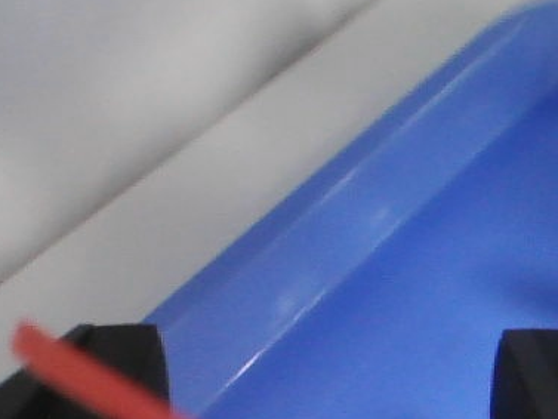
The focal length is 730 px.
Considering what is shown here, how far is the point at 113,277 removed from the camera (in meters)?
0.346

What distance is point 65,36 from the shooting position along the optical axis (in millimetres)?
358

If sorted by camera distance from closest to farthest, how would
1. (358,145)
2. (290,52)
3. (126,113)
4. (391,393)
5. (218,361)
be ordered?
(391,393) < (218,361) < (358,145) < (126,113) < (290,52)

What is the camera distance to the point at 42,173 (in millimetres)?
376

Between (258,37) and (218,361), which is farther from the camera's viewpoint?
(258,37)

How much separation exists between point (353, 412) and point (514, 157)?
0.121m

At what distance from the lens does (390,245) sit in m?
0.276

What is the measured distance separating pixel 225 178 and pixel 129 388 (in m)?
0.276

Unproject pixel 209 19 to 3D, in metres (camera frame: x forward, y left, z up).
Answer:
(0.393, 0.037, 0.102)

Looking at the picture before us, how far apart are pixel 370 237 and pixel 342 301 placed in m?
0.029

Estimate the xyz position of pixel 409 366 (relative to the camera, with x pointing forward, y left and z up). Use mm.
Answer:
(234, -42, -51)

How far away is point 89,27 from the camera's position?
36.2 cm

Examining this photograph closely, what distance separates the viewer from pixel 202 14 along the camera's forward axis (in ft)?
1.278

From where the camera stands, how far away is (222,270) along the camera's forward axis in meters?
0.264

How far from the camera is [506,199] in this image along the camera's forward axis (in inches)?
10.56

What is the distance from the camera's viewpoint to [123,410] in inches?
3.58

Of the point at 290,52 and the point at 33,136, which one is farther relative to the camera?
the point at 290,52

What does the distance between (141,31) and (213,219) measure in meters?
0.108

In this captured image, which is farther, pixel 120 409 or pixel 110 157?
pixel 110 157

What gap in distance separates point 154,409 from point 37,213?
1.011ft

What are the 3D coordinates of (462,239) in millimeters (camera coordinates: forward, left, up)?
(263, -67, -11)

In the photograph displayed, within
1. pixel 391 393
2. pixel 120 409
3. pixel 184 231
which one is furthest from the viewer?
pixel 184 231

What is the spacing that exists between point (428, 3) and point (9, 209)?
9.90 inches
